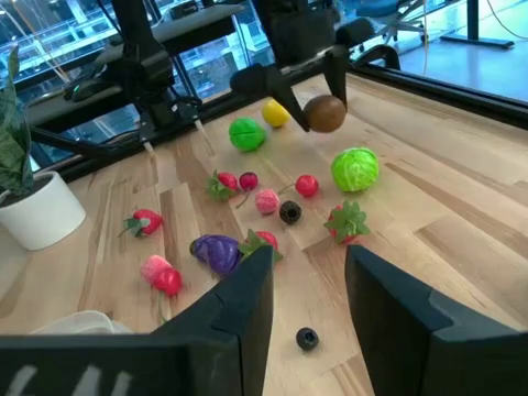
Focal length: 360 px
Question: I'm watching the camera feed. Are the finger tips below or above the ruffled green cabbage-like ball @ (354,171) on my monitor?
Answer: Below

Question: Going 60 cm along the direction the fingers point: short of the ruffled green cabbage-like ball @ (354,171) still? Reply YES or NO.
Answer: NO

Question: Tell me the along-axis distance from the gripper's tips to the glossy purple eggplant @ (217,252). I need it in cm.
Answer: About 19.8 cm

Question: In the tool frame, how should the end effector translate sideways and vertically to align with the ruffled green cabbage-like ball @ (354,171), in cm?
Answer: Right by 6.3 cm, down by 4.4 cm

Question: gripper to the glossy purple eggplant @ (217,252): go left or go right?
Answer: Left

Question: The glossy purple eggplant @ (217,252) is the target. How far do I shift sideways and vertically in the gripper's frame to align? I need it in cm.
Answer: Left by 6.9 cm, down by 10.6 cm

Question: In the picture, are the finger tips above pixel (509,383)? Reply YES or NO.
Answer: YES

